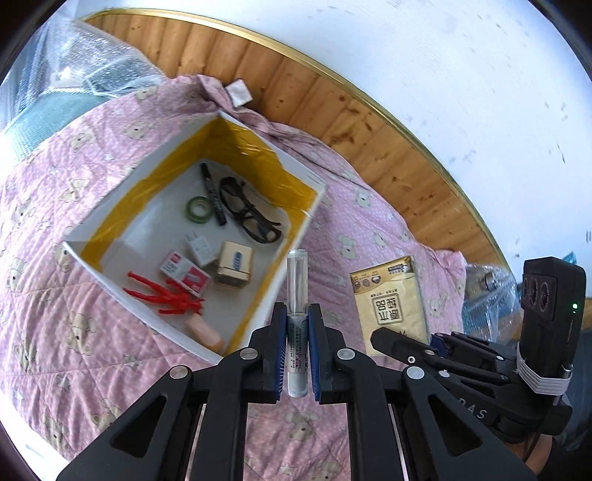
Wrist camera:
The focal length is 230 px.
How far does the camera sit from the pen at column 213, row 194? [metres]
0.369 m
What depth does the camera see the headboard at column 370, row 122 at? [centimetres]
44.5 cm
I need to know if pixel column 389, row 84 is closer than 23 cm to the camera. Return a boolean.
false
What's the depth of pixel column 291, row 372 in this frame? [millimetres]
108 mm
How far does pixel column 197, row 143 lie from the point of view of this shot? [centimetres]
32.2 cm
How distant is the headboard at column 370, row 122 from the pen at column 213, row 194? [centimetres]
38.0 cm
